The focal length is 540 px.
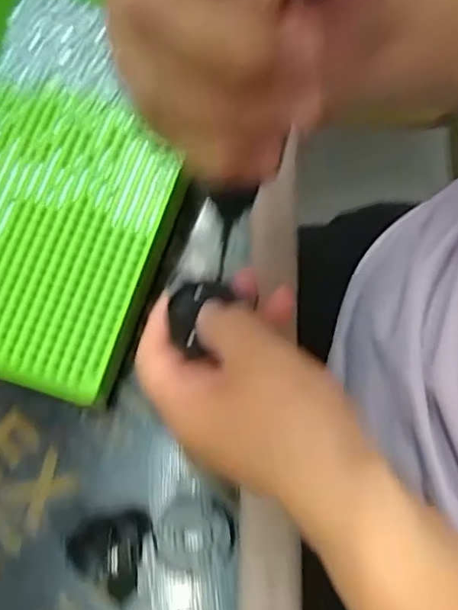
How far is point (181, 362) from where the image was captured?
254 millimetres

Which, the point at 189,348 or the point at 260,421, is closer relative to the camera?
the point at 260,421

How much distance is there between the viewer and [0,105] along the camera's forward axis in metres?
0.35

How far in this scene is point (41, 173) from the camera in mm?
336

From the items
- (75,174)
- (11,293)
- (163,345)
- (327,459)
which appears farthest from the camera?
(75,174)

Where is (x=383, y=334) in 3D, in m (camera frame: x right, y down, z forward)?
(0.094, 0.021, 0.338)

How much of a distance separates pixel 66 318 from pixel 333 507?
0.18 metres

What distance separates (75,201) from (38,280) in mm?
53

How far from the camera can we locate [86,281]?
31.1 centimetres

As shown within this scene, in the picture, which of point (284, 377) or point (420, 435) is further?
point (420, 435)

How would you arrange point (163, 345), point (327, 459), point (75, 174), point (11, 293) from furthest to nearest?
1. point (75, 174)
2. point (11, 293)
3. point (163, 345)
4. point (327, 459)

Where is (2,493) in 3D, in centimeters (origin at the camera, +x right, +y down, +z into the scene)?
(-12.4, 10.3, 27.5)

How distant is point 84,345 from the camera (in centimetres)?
29.7

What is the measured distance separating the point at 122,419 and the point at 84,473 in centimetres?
3.6

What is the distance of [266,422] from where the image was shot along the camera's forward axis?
21.8 cm

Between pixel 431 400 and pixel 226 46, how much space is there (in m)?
0.21

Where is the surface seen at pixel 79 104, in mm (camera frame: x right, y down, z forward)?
(-93, -121, 355)

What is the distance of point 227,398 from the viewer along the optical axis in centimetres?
22.6

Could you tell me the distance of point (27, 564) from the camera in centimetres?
26.2

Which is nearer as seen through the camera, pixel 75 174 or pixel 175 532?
pixel 175 532

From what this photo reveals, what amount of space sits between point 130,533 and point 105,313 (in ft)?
0.40

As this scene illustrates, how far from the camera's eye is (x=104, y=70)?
1.184 feet

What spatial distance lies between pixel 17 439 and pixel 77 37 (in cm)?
25.0
